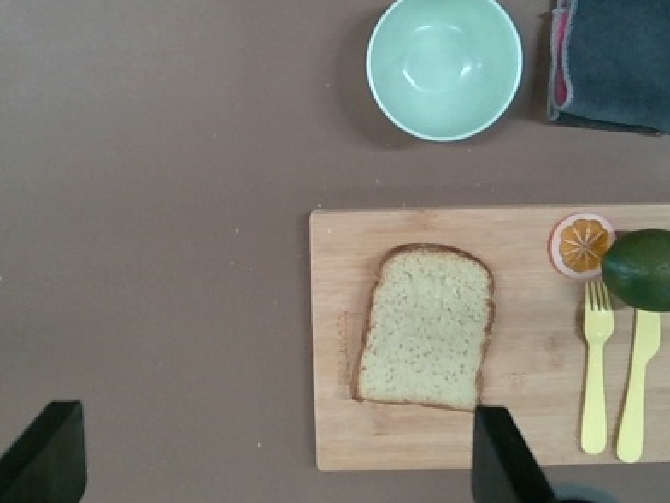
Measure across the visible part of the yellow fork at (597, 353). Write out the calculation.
Actual size ≈ 15.8 cm
Edge pixels: (596, 452), (598, 281)
Apparent size = √((598 − 596)² + (452 − 281)²) = 171 px
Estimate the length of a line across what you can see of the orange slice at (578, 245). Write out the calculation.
Actual size ≈ 5.7 cm
Edge pixels: (567, 274), (593, 212)
Apparent size = √((593 − 567)² + (274 − 212)²) = 67 px
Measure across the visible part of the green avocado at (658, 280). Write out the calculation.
Actual size ≈ 6.3 cm
Edge pixels: (658, 230), (658, 310)
Apparent size = 310 − 230 = 80 px
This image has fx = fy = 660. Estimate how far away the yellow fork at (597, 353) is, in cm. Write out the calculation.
Distance from the camera = focal length × actual size / apparent size = 660 × 15.8 / 171 = 61.0 cm
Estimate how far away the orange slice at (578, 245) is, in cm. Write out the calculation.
Distance from the camera = focal length × actual size / apparent size = 660 × 5.7 / 67 = 56.1 cm
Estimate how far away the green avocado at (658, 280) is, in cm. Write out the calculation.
Distance from the camera = focal length × actual size / apparent size = 660 × 6.3 / 80 = 52.0 cm
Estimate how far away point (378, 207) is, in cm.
57.9
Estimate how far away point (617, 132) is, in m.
0.569
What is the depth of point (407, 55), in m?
0.545
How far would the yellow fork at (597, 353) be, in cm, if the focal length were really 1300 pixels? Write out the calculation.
Distance from the camera = focal length × actual size / apparent size = 1300 × 15.8 / 171 = 120.1 cm
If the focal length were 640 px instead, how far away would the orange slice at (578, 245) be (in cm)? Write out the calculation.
Distance from the camera = focal length × actual size / apparent size = 640 × 5.7 / 67 = 54.4 cm
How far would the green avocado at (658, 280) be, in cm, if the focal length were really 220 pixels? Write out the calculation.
Distance from the camera = focal length × actual size / apparent size = 220 × 6.3 / 80 = 17.3 cm
